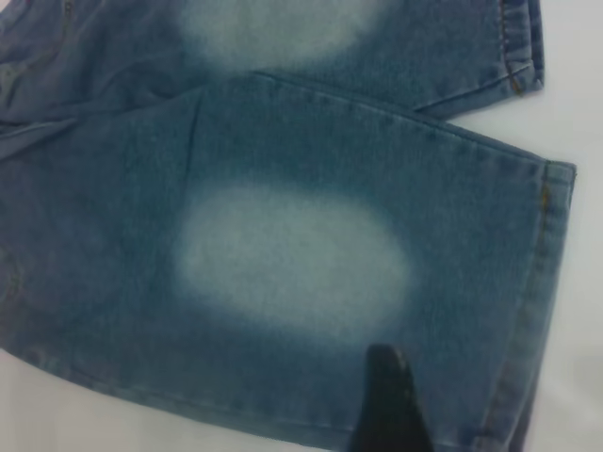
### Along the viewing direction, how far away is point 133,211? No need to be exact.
43 centimetres

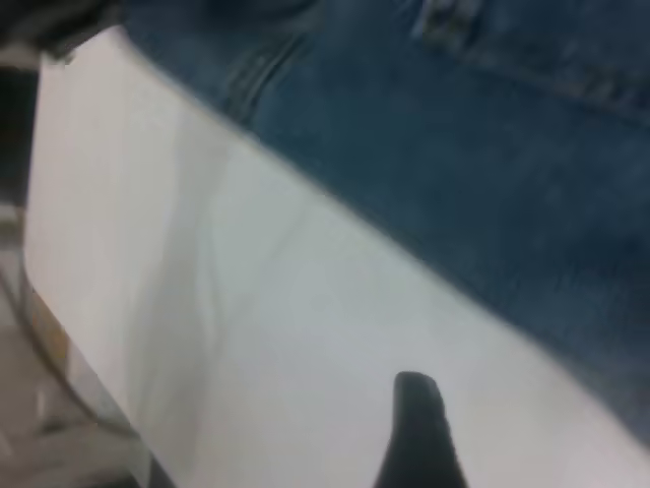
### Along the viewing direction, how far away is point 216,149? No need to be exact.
42 centimetres

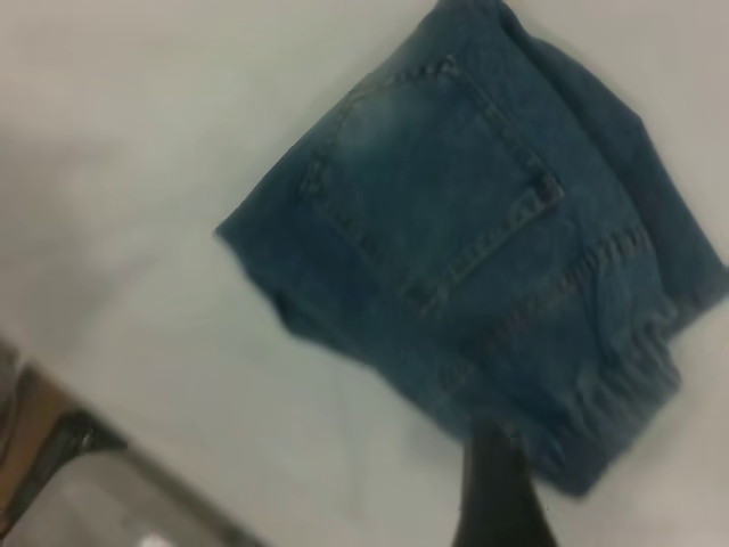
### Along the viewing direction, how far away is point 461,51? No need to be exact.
42 centimetres

